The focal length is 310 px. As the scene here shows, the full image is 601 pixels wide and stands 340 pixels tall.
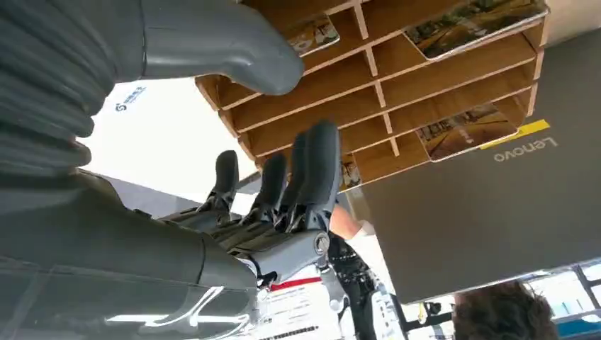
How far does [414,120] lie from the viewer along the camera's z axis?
8.97 inches

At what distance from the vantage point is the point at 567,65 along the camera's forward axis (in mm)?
365

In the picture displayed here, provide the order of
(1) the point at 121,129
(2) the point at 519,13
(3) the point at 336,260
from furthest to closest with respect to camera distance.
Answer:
(3) the point at 336,260, (1) the point at 121,129, (2) the point at 519,13

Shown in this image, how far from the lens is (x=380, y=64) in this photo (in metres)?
0.197

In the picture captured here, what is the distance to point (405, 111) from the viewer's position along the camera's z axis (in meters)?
0.233

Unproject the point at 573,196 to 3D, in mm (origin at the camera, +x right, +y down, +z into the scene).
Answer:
(258, 23, 288)

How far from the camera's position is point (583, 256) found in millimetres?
261

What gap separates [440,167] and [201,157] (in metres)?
0.317

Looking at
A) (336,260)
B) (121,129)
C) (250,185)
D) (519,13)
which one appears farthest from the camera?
(336,260)

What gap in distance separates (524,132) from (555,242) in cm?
12.8

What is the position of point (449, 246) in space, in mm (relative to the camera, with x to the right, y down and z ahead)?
(149, 74, 306)

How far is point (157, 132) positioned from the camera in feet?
1.152

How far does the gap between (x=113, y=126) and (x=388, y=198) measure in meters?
0.312

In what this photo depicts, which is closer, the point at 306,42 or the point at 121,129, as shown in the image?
the point at 306,42

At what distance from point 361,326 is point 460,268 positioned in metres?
1.828

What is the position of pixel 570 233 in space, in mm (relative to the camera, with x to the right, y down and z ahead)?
(243, 55, 273)

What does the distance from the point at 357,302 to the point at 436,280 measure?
6.093 ft

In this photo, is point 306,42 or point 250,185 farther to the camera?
point 250,185

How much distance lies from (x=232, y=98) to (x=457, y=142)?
15.2 cm

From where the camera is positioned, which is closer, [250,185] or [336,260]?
[250,185]

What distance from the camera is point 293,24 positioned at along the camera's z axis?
161 mm

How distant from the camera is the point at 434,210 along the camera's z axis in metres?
0.331

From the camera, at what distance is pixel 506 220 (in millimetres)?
298
